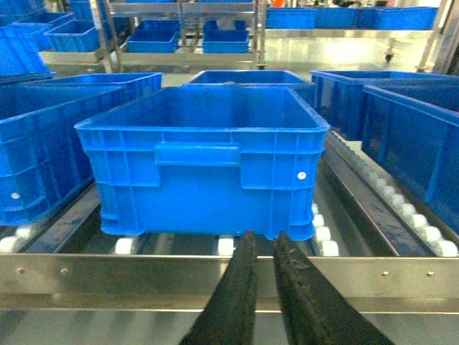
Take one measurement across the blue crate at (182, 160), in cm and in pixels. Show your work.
Real span ~ 29.1 cm
Endpoints: (89, 158), (317, 164)
Span in the image = sqrt((317 - 89)**2 + (164 - 158)**2) = 228 px
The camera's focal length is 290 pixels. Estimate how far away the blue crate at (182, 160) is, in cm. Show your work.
Distance = focal length * real span / span in the image = 290 * 29.1 / 228 = 37.0 cm
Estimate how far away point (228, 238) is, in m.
0.418
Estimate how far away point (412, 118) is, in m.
0.536
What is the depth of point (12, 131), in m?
0.396
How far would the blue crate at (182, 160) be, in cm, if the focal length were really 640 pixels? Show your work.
Distance = focal length * real span / span in the image = 640 * 29.1 / 228 = 81.7 cm
